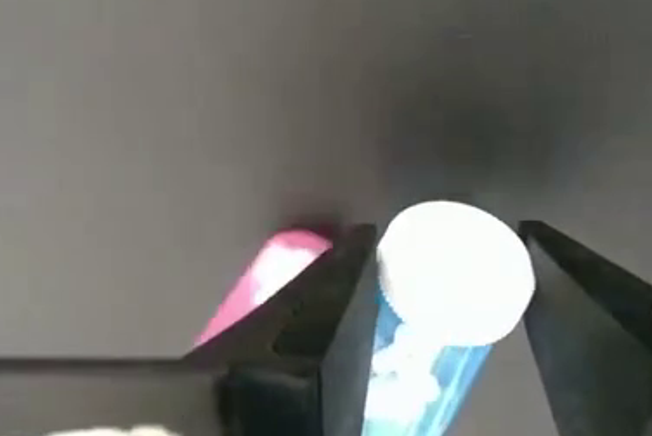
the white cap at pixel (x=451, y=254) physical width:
0.026 m
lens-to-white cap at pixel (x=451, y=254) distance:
0.093 m
